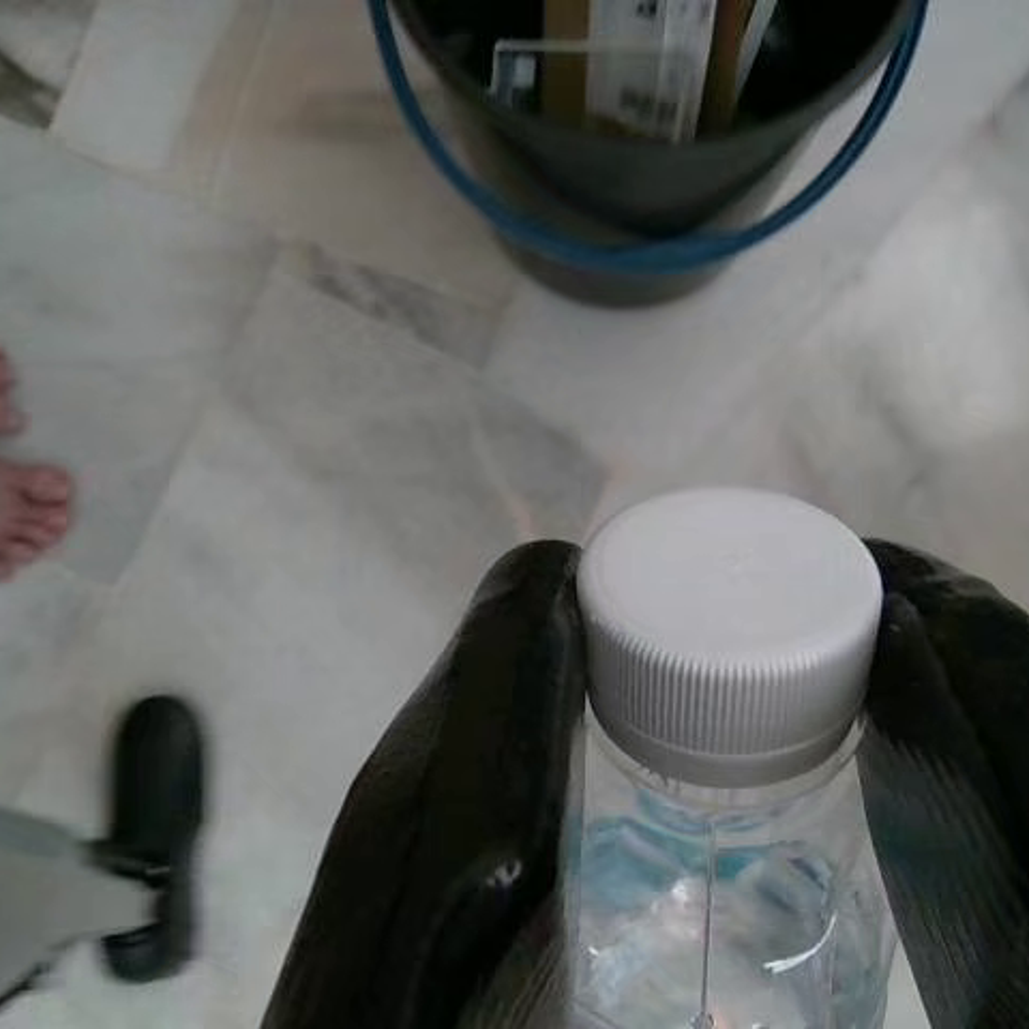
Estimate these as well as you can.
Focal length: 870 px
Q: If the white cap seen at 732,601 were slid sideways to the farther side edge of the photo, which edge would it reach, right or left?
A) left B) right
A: A
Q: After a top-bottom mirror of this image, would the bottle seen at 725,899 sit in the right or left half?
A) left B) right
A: B
